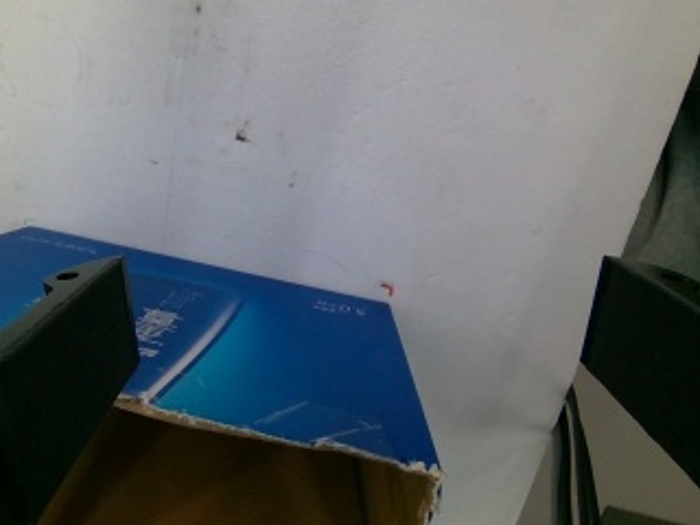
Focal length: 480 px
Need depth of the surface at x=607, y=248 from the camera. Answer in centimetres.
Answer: Roughly 32 cm.
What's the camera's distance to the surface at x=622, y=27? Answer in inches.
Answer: The camera is 11 in from the surface at x=622, y=27.
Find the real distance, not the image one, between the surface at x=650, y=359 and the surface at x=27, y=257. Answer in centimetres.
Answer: I get 28 cm.
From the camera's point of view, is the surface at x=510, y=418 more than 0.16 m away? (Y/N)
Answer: Y
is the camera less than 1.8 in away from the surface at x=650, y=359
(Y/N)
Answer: N
